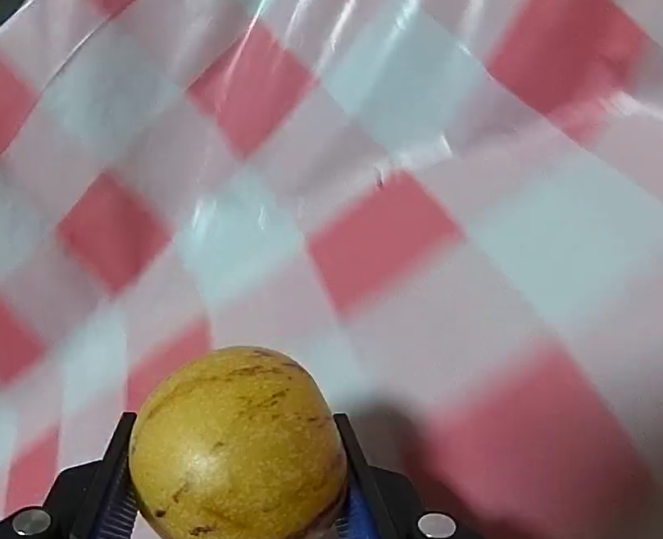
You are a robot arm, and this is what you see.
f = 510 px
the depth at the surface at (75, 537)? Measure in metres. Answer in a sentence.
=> The depth of the surface at (75, 537) is 0.065 m.
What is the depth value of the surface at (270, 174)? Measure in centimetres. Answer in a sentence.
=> From where the picture was taken, the surface at (270, 174) is about 24.0 cm away.
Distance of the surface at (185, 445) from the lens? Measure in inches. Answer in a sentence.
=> Looking through the camera, the surface at (185, 445) is about 3.3 in away.
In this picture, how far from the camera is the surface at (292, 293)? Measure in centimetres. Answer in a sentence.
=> Relative to the camera, the surface at (292, 293) sits at a depth of 21.0 cm.
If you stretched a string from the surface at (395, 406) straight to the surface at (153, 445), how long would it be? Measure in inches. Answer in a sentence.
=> The distance separating the surface at (395, 406) and the surface at (153, 445) is roughly 3.2 in.
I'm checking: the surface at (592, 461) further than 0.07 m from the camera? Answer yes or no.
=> yes
